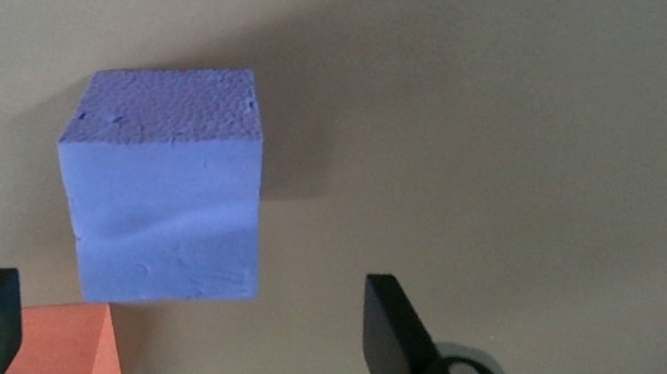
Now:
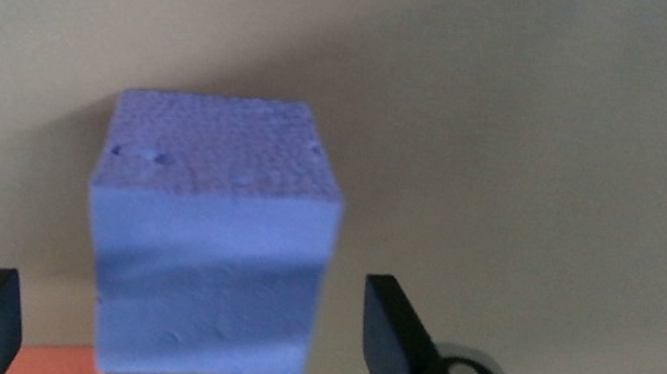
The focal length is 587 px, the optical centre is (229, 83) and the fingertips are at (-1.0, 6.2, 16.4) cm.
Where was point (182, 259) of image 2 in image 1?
[140, 198]
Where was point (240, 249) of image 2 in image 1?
[185, 186]
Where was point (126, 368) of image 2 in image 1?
[108, 297]
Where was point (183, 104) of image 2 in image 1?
[144, 79]
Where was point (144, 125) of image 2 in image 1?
[108, 97]
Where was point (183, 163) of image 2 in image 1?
[136, 121]
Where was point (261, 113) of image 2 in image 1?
[210, 80]
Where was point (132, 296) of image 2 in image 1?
[103, 233]
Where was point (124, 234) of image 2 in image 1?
[89, 180]
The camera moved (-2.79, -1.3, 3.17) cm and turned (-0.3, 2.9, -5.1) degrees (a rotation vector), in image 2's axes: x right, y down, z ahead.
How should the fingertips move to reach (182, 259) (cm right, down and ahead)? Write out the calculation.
Same point in image 1: (140, 198)
Lens distortion: small
Without the rotation = (140, 198) rotated by (0.3, -2.9, 5.1) degrees = (100, 186)
Disparity in x = 100 - 182 = -82 px
Pixels from centre = 100 - 229 = -129 px
Depth = (focal length · move right - pixels from centre · move ahead) / disparity = (587 · (-2.79) - (-129) · 3.17) / (-82) = (-1637.73 - (-408.93)) / (-82) = -1228.8 / (-82) = 15.0 cm
Right of the camera = (x - centre x) · depth / focal length = (182 - 229) · 15.0 / 587 = -1.2 cm
Down from the camera = (y - centre y) · depth / focal length = (259 - 83) · 15.0 / 587 = 4.5 cm
Offset = (right, down, depth) - fingertips = (-1.2, 4.5, 15.0) - (-1.0, 6.2, 16.4) = (-0.2, -1.7, -1.4) cm
Would the fingertips close on that exact spot? no
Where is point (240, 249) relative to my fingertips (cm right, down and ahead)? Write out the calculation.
Same point in image 1: (185, 186)
Lens distortion: small
Without the rotation = (185, 186) rotated by (0.3, -2.9, 5.1) degrees = (146, 178)
Disparity in x = 146 - 240 = -94 px
Pixels from centre = 146 - 229 = -83 px
Depth = (focal length · move right - pixels from centre · move ahead) / disparity = (587 · (-2.79) - (-83) · 3.17) / (-94) = (-1637.73 - (-263.11)) / (-94) = -1374.62 / (-94) = 14.6 cm
Right of the camera = (x - centre x) · depth / focal length = (240 - 229) · 14.6 / 587 = 0.3 cm
Down from the camera = (y - centre y) · depth / focal length = (249 - 83) · 14.6 / 587 = 4.1 cm
Offset = (right, down, depth) - fingertips = (0.3, 4.1, 14.6) - (-1.0, 6.2, 16.4) = (1.3, -2.1, -1.8) cm
Would the fingertips close on that exact spot? no
